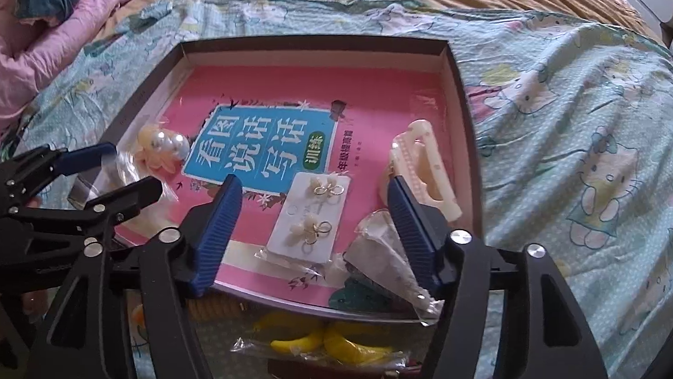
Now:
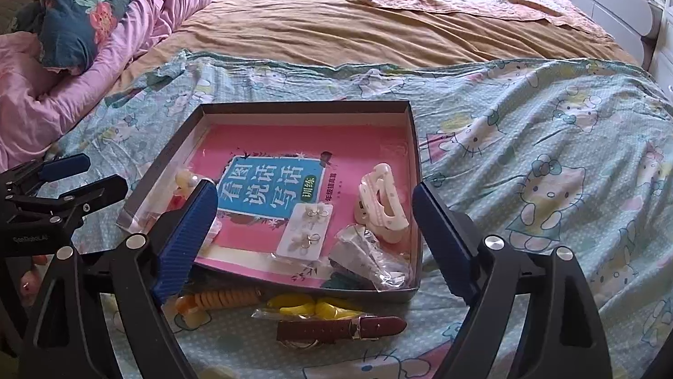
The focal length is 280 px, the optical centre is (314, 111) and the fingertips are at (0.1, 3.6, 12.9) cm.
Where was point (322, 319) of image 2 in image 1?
[336, 364]
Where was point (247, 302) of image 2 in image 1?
[227, 315]
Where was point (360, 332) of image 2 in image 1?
out of view
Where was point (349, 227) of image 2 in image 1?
[375, 214]
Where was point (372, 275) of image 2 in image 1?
[414, 296]
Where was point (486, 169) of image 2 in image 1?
[544, 137]
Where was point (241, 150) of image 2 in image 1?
[227, 98]
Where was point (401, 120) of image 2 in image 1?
[436, 64]
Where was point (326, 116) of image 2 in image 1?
[338, 54]
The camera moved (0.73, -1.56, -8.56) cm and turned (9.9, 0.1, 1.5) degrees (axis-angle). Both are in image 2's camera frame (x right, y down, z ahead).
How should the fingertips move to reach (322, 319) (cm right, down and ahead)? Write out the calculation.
In image 1: (336, 364)
Lens distortion: too large to triangulate
Estimated depth: about 15.2 cm
Right of the camera: about 0.6 cm
Down from the camera: about 14.2 cm
From the fingertips = (right, down, depth) - fingertips = (0.6, 14.2, 15.2) - (0.1, 3.6, 12.9) = (0.5, 10.6, 2.3) cm
Between the fingers? no
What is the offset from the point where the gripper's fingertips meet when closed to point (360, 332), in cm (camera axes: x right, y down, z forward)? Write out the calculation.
In image 1: out of view, so can't triangulate
Estimated depth: about 12.9 cm
Right of the camera: about 2.8 cm
Down from the camera: about 13.5 cm
From the fingertips = (right, down, depth) - fingertips = (2.8, 13.5, 12.9) - (0.1, 3.6, 12.9) = (2.7, 9.9, 0.0) cm
Between the fingers? no
